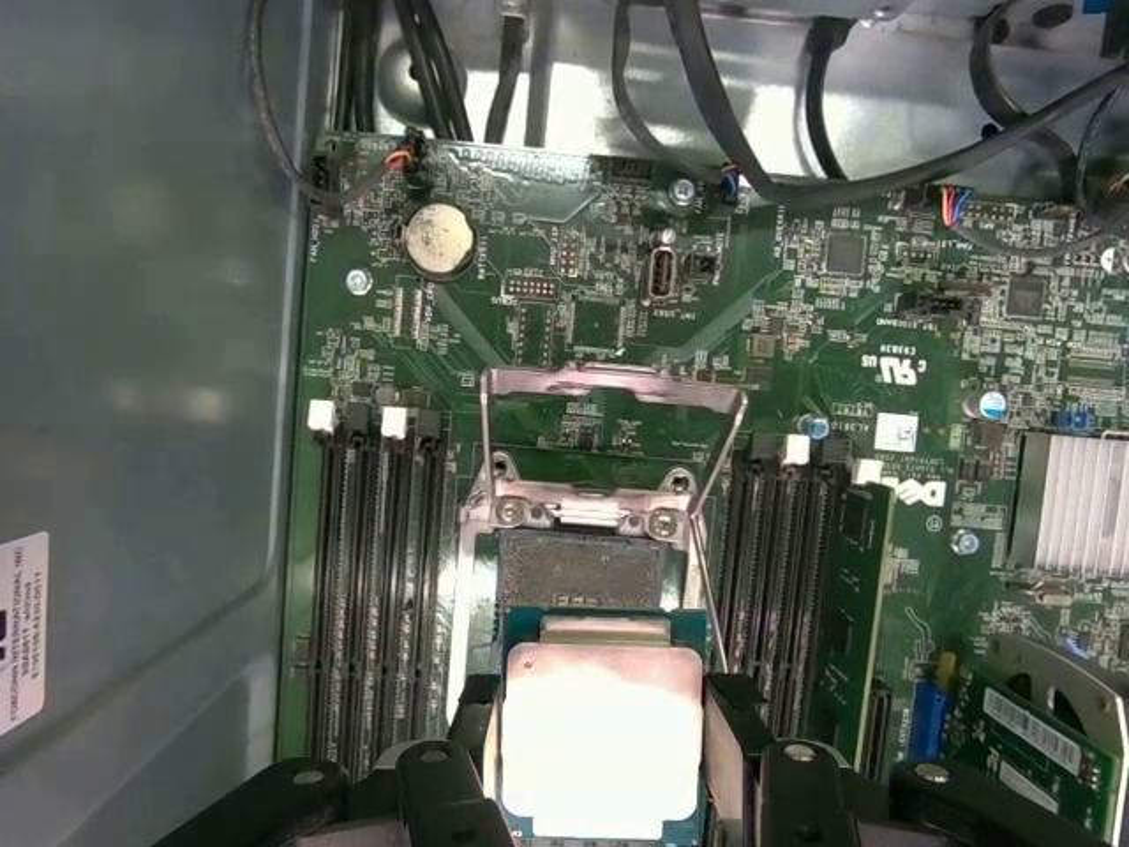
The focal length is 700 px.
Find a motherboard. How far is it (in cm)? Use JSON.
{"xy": [872, 362], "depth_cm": 21.8}
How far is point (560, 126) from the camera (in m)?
0.23
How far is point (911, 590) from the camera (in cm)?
22.4
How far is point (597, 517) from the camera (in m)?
0.21
